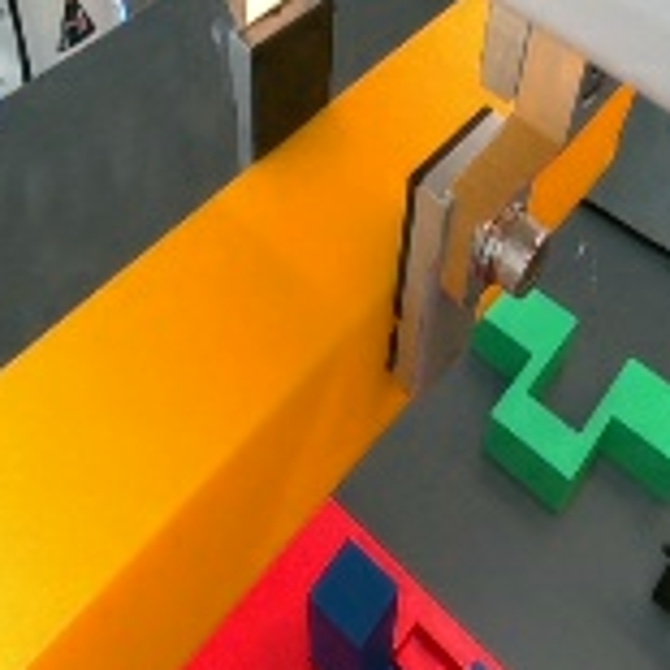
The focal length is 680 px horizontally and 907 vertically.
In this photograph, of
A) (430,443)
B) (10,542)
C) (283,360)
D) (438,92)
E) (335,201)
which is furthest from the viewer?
(430,443)

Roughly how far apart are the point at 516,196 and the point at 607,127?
97 millimetres

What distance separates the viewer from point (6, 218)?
407mm

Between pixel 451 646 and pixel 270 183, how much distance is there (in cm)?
24.8

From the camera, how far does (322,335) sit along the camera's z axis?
133 millimetres

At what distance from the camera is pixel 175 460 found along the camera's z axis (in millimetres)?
116

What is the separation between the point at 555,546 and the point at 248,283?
1.166 feet

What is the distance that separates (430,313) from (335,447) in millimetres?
30

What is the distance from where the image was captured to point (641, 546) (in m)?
0.437

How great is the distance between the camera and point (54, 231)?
0.423m

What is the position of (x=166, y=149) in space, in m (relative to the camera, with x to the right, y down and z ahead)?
(-0.116, -0.095, 0.471)

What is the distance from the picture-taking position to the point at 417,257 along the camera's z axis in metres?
0.130

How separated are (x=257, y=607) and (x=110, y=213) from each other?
0.720 ft

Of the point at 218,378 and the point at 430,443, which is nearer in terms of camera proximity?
the point at 218,378

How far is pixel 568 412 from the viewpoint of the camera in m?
0.495

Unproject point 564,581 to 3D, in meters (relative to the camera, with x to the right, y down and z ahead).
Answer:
(0.144, 0.117, 0.422)

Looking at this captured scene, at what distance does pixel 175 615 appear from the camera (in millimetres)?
124

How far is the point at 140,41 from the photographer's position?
464 millimetres

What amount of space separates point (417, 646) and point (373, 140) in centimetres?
24.7

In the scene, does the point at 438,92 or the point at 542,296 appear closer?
the point at 438,92

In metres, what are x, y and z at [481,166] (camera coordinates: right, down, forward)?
(0.026, -0.023, 0.125)

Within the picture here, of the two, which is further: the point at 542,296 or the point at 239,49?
the point at 542,296

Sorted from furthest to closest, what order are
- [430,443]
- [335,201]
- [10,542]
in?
[430,443] → [335,201] → [10,542]
